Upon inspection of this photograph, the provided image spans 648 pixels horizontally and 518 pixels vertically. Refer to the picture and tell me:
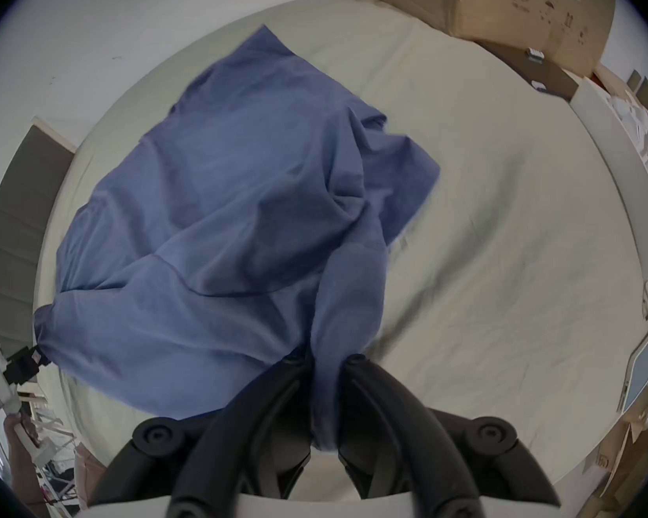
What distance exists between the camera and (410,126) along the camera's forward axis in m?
0.157

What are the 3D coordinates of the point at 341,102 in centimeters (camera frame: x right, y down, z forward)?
(1.6, -14.0, 16.7)

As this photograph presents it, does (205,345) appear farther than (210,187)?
No

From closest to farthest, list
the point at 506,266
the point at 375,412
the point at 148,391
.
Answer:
the point at 375,412, the point at 506,266, the point at 148,391

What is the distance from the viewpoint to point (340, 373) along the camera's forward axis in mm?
83

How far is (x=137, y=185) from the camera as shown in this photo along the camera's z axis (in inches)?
7.96

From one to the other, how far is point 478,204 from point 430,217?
4.1 cm

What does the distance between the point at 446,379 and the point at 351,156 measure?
0.158m

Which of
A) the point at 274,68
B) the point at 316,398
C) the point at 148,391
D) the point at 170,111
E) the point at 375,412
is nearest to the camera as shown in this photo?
the point at 375,412

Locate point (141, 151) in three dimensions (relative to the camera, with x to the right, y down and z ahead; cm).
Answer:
(-25.4, -14.9, 21.7)

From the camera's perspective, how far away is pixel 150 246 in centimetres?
17.6

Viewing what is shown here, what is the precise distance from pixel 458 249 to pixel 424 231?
0.026 meters

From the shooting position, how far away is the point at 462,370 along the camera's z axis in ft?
0.361

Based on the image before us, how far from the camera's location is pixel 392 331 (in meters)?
0.125

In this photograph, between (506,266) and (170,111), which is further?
(170,111)

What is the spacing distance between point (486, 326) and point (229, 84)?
0.354 meters

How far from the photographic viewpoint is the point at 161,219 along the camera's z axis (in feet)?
0.586

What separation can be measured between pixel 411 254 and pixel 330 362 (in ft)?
0.270

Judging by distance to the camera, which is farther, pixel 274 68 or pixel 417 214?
pixel 274 68

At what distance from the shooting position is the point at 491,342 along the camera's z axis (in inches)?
4.33

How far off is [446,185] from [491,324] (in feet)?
0.329

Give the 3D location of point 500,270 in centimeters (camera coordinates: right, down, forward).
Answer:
(11.8, 0.8, 11.9)

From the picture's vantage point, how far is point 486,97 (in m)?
0.155
